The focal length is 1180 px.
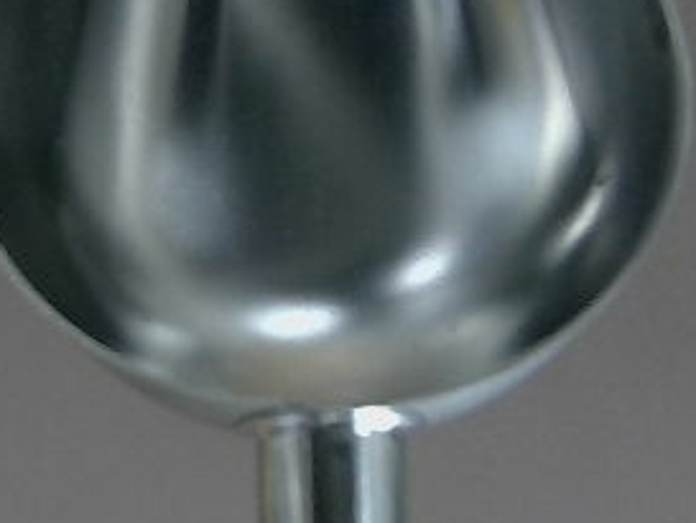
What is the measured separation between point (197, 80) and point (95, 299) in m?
0.025

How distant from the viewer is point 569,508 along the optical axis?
0.413 metres

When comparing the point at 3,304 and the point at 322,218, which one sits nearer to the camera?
the point at 322,218

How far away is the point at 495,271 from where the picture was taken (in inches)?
5.04

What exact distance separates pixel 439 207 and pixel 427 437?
0.946 ft

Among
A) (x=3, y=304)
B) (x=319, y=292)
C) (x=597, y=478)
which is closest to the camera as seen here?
(x=319, y=292)

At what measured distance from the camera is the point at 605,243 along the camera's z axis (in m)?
0.142

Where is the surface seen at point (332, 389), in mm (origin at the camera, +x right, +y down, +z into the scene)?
(-2, 13, 119)

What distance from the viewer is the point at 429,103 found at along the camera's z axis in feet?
0.415

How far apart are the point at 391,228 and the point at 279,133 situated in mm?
15

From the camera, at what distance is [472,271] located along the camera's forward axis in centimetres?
12.6

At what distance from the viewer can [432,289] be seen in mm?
124

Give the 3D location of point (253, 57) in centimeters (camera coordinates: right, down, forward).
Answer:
(-1.0, -2.1, 12.3)

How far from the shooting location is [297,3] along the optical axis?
0.123 metres

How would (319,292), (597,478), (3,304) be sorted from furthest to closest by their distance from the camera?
1. (597,478)
2. (3,304)
3. (319,292)

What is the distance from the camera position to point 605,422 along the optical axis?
0.417 m

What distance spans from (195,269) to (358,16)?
0.103 feet

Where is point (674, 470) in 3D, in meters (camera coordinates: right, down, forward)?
(0.113, 0.073, 0.420)

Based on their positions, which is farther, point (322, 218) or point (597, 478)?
point (597, 478)

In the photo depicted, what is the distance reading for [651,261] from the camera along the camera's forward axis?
0.422 meters

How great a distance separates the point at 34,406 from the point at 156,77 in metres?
0.279

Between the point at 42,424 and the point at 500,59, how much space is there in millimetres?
286
